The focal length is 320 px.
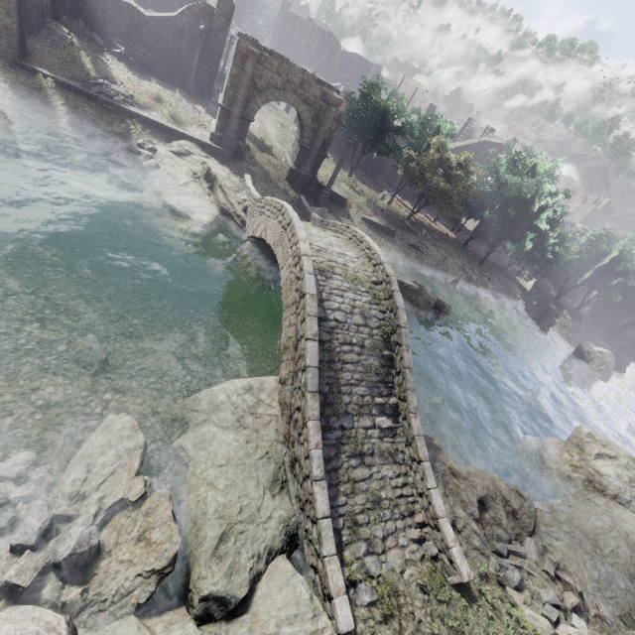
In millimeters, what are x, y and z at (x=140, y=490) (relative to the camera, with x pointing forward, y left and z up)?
(6570, 3665, -3583)

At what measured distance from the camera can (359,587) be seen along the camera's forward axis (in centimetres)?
719

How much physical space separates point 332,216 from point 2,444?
20.5 metres

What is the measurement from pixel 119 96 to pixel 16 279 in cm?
1456

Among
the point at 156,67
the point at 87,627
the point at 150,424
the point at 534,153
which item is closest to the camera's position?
the point at 87,627

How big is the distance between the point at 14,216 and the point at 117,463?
36.9 ft

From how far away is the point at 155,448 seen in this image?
8227 mm

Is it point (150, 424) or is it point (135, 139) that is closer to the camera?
point (150, 424)

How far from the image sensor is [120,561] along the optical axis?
19.2ft

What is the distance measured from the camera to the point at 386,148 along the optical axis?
101 feet

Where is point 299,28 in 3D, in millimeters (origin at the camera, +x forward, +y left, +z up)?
(57750, 3339, 52607)

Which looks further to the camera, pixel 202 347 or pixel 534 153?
pixel 534 153

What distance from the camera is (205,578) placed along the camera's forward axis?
581 centimetres

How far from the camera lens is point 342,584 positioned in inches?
258

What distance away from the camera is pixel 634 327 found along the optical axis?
5588 centimetres

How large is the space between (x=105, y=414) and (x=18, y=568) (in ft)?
11.9

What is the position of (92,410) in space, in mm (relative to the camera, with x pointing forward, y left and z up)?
(8250, 5839, -2411)

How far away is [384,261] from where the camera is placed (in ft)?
41.2

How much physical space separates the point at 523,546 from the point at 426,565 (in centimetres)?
448

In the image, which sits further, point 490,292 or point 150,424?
point 490,292

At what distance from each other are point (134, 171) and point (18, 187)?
4.83 m

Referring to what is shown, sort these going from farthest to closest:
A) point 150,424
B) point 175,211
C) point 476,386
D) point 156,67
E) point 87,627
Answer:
1. point 156,67
2. point 476,386
3. point 175,211
4. point 150,424
5. point 87,627

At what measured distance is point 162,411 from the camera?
30.0ft
